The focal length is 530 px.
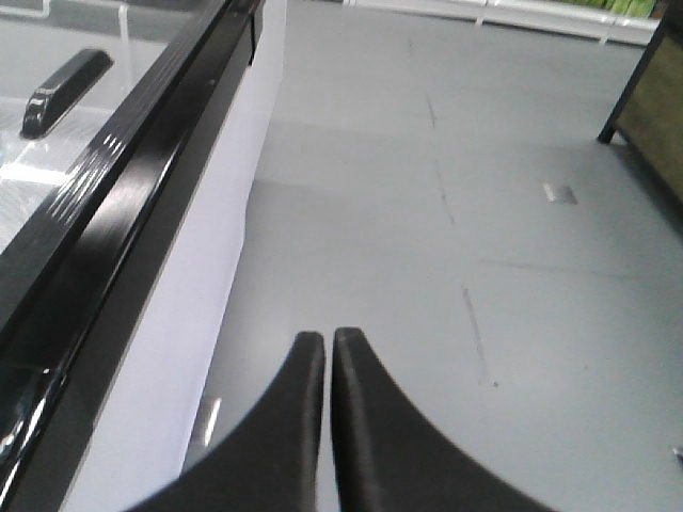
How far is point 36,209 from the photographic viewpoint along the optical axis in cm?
36.4

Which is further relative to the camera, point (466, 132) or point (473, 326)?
point (466, 132)

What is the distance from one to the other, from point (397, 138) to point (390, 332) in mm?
1069

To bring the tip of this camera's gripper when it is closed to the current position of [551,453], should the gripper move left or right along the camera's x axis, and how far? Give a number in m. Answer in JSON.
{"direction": "right", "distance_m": 0.501}

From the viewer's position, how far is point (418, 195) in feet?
6.28

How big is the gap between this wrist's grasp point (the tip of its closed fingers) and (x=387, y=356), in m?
1.26

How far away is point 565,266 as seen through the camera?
1.71 m

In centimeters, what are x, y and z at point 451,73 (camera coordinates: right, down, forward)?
(67.0, -86.5, 287.2)

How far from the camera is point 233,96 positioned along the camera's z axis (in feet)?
2.13

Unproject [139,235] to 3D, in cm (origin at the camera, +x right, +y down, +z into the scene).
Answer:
(-12.8, 0.2, 35.8)

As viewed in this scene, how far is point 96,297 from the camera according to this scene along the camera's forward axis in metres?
0.31

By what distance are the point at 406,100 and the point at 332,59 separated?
0.54m

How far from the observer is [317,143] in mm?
2111

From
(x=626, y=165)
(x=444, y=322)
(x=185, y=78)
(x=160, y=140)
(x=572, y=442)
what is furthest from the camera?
(x=626, y=165)

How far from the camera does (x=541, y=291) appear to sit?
1.60 m

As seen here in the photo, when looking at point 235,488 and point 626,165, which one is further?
point 626,165

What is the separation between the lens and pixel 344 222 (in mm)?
1733

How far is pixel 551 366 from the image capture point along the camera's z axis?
4.543 ft

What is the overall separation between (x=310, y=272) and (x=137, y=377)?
1.11m

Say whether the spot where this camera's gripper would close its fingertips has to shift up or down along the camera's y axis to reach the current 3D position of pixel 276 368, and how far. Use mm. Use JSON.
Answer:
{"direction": "down", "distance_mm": 297}

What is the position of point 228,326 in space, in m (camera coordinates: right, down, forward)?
(-0.253, 0.241, 1.342)

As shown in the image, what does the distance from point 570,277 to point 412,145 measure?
84.0cm

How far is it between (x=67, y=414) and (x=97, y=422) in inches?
1.93

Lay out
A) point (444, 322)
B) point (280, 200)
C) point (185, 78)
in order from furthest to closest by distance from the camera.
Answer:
1. point (280, 200)
2. point (444, 322)
3. point (185, 78)

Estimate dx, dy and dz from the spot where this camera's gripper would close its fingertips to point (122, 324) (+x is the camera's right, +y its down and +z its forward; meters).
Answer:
(-0.132, 0.029, 0.219)

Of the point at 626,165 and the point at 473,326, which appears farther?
the point at 626,165

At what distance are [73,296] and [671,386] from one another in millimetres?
1541
